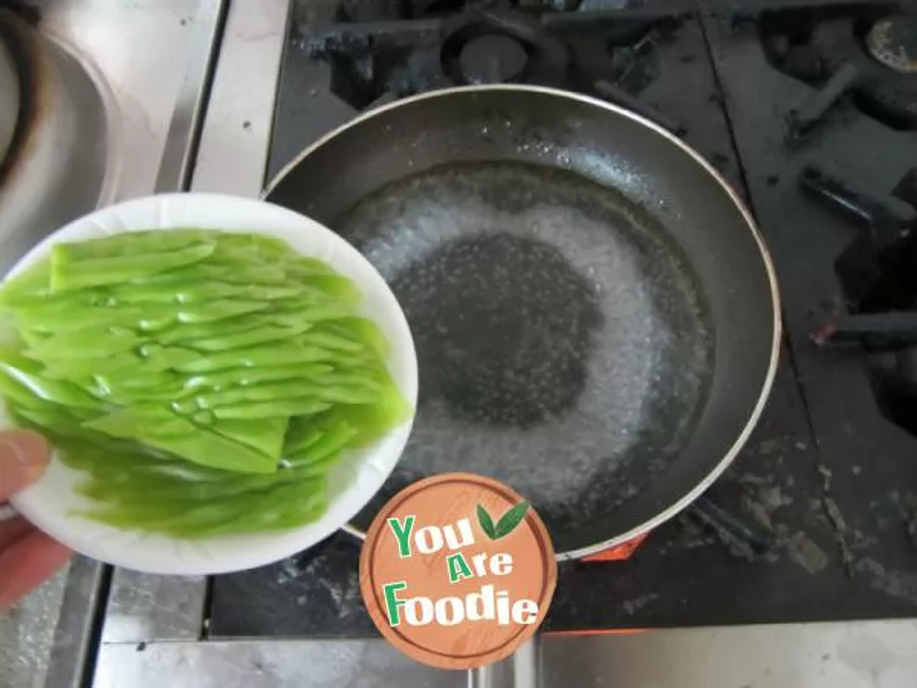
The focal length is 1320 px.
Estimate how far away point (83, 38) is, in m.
0.946
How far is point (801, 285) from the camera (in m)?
0.804
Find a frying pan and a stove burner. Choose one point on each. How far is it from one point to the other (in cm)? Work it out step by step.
Frying pan: pixel (555, 297), depth ≈ 82.7 cm
Stove burner: pixel (502, 49), depth ≈ 88.8 cm
Offset across the image ≈ 17.1 cm
Depth offset = 88.8 - 82.7 = 6.1 cm
Straight-line distance = √(offset across the image² + depth offset²) = √(17.1² + 6.1²) = 18.2 cm
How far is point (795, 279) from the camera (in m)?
0.806
